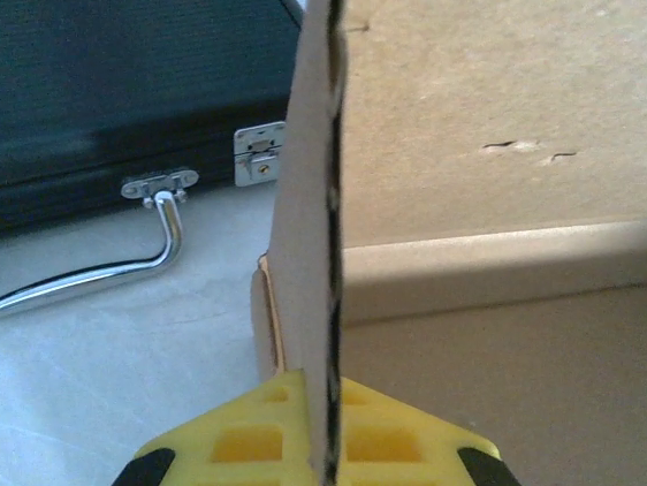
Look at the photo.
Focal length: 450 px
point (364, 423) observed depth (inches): 2.8
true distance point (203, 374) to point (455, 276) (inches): 4.7
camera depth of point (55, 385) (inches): 7.3
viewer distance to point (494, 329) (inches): 8.9
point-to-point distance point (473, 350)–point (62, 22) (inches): 9.9
